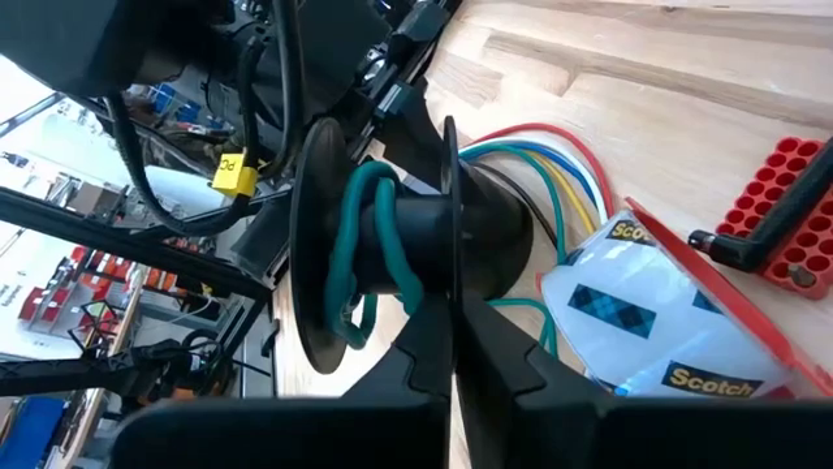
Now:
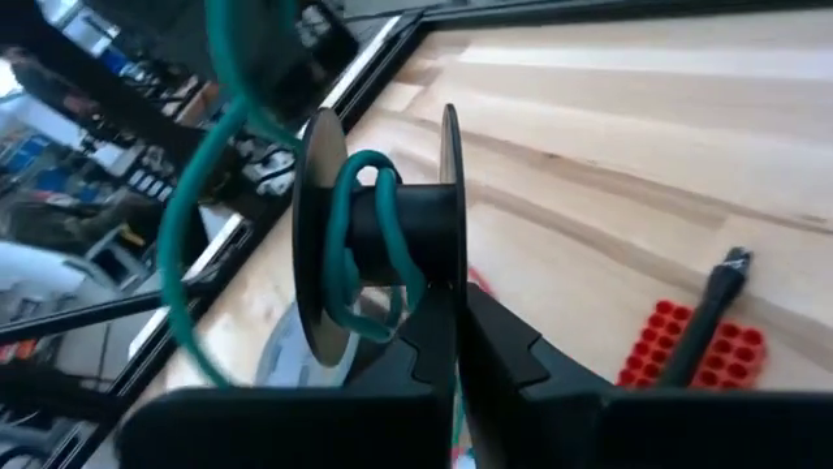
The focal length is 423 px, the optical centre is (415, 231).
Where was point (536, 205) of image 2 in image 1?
[649, 65]
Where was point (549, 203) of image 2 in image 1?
[664, 61]
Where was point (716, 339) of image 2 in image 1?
out of view
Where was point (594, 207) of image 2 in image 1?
[716, 57]
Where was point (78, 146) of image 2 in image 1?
hidden
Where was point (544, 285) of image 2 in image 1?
[651, 144]
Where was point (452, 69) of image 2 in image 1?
out of view
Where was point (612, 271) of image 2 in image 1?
[730, 120]
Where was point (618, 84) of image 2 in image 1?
out of view
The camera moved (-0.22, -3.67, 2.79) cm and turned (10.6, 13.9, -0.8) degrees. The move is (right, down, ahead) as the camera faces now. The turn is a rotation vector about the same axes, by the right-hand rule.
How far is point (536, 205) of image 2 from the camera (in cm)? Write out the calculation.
Match in image 1: (649, 65)
Lens distortion: small
With the camera's turn undone = (649, 65) rotated by (-10.6, -13.9, 0.8) degrees = (522, 163)
Parallax in y = 163 - 205 = -42 px
Pixels from centre = 163 - 231 = -68 px
Depth = (focal length × move down - pixels from centre × move ahead) / parallax = (423 × (-3.67) - (-68) × 2.79) / (-42) = (-1552.41 - (-189.72)) / (-42) = -1362.69 / (-42) = 32.4 cm
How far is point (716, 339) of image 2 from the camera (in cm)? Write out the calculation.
Match in image 1: out of view, so can't triangulate
Depth ≈ 18.9 cm
